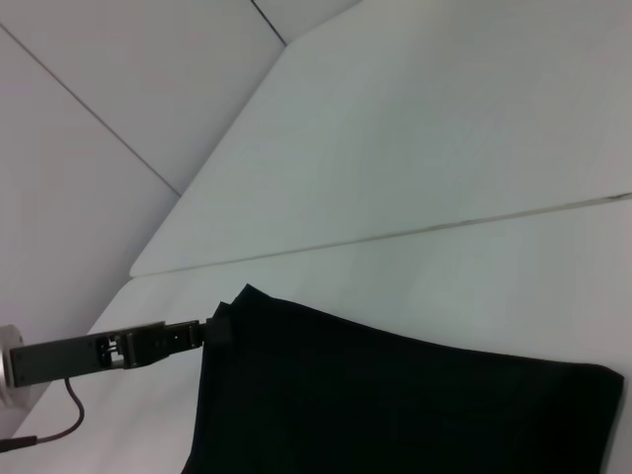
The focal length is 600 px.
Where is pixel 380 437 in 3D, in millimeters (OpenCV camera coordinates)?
(37, 124, 374)

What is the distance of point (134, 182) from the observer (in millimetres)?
942

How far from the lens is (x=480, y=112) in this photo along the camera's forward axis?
56.5 centimetres

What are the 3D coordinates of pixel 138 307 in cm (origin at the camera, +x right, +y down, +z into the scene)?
(-23.5, 8.8, 77.2)

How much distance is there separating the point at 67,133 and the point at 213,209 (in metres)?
0.25

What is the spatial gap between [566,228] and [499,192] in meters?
0.08

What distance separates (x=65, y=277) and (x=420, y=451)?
67.5 centimetres

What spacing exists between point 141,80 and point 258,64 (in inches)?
9.57

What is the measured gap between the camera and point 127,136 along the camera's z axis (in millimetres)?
936

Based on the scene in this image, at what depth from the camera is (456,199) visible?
496mm

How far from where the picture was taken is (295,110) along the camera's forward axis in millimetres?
898

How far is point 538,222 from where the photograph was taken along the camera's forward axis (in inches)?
16.51

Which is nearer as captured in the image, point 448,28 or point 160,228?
point 448,28

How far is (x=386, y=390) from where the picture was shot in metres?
0.40

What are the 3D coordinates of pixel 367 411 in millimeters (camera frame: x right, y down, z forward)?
(30, 114, 397)

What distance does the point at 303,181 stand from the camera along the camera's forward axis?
2.335ft

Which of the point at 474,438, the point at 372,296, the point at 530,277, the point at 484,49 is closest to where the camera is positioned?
the point at 474,438

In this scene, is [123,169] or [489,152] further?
[123,169]

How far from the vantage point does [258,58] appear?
3.661ft

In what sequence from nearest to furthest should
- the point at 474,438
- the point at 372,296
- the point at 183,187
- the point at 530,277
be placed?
the point at 474,438 → the point at 530,277 → the point at 372,296 → the point at 183,187

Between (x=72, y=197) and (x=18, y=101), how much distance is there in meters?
0.15

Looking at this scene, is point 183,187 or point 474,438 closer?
point 474,438

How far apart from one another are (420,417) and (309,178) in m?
0.39
